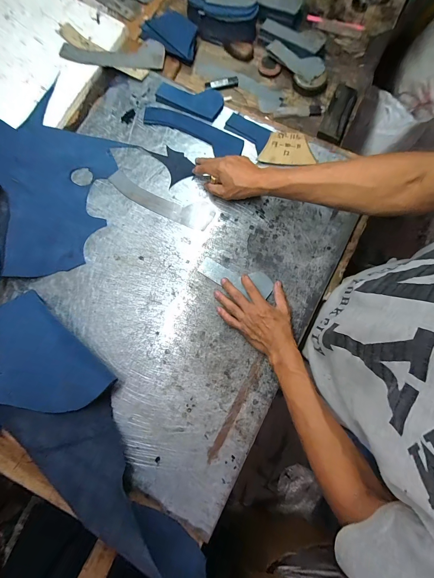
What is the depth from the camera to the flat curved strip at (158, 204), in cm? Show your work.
Opposite edges: (108, 179), (212, 220)
Physical span parallel to the image plane ~ 23.6 cm
Span in the image = sqrt((212 - 108)**2 + (220 - 179)**2) = 112 px
Focal length ~ 250 px
Distance = focal length * physical span / span in the image = 250 * 23.6 / 112 = 52.7 cm
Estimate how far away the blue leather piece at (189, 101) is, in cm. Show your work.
Opposite edges: (159, 85), (222, 109)
Physical span parallel to the image plane ~ 15.0 cm
Span in the image = sqrt((222 - 159)**2 + (109 - 85)**2) = 67 px
Distance = focal length * physical span / span in the image = 250 * 15.0 / 67 = 56.0 cm
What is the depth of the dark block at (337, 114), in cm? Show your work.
Opposite edges: (348, 86), (327, 141)
Physical span parallel to the image plane ~ 13.7 cm
Span in the image = sqrt((348 - 327)**2 + (141 - 86)**2) = 59 px
Distance = focal length * physical span / span in the image = 250 * 13.7 / 59 = 58.1 cm
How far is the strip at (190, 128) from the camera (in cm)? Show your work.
Opposite edges: (145, 108), (240, 154)
Physical span parallel to the image plane ~ 23.4 cm
Span in the image = sqrt((240 - 145)**2 + (154 - 108)**2) = 106 px
Distance = focal length * physical span / span in the image = 250 * 23.4 / 106 = 55.2 cm
